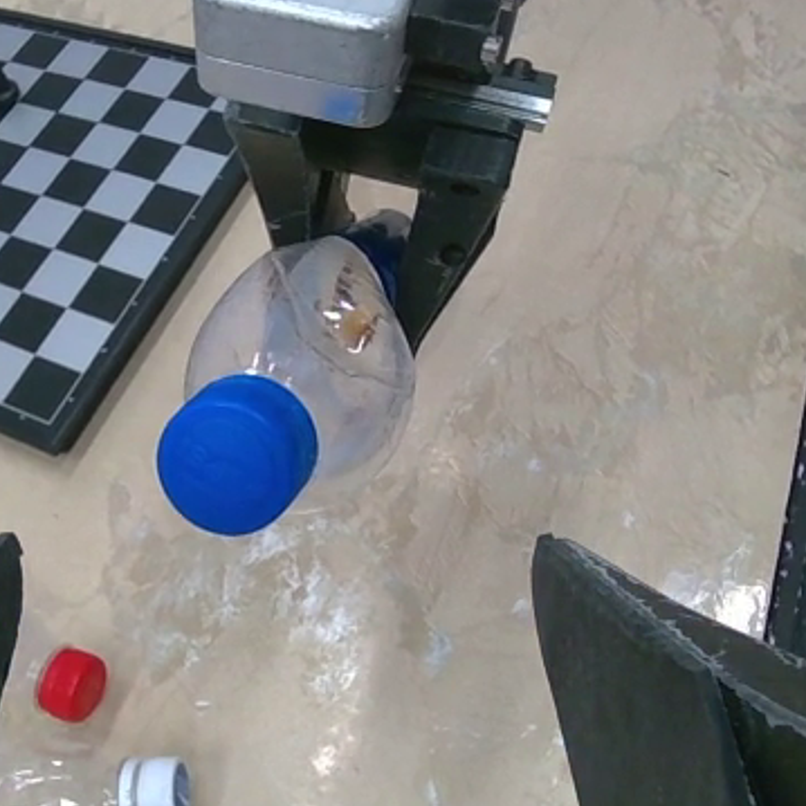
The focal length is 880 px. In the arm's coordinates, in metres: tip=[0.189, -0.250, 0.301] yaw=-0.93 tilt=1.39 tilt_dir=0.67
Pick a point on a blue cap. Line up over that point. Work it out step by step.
Blue cap: pixel (241, 445)
Going straight down, the gripper lands at: (407, 798)
Error right in the picture ≈ -0.013 m
Error up in the picture ≈ 0.037 m
Picture right, in the arm's axes = (cos(yaw), sin(yaw)) = (cos(-0.93), sin(-0.93)) = (0.598, -0.802)
Picture up, in the arm's axes = (-sin(yaw), cos(yaw)) = (0.802, 0.598)
Move = error right × picture right + error up × picture up = -0.013 × (0.598, -0.802) + 0.037 × (0.802, 0.598) = (0.022, 0.033) m
Goal = tip + move = (0.189, -0.250) + (0.022, 0.033) = (0.211, -0.217) m
Length of the move = √(0.022² + 0.033²) = 0.040 m
Lined up before moving (within 0.02 m)? 0.040 ≥ 0.02, so no
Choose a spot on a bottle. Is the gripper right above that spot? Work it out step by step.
Bottle: pixel (299, 362)
Going straight down, the gripper lands at: (407, 798)
Error right in the picture ≈ -0.006 m
Error up in the picture ≈ 0.076 m
Picture right, in the arm's axes = (cos(yaw), sin(yaw)) = (cos(-0.93), sin(-0.93)) = (0.598, -0.802)
Picture up, in the arm's axes = (-sin(yaw), cos(yaw)) = (0.802, 0.598)
Move = error right × picture right + error up × picture up = -0.006 × (0.598, -0.802) + 0.076 × (0.802, 0.598) = (0.057, 0.050) m
Goal = tip + move = (0.189, -0.250) + (0.057, 0.050) = (0.246, -0.200) m
Length of the move = √(0.057² + 0.050²) = 0.076 m
Lined up (within 0.02 m)? 0.076 ≥ 0.02, so no
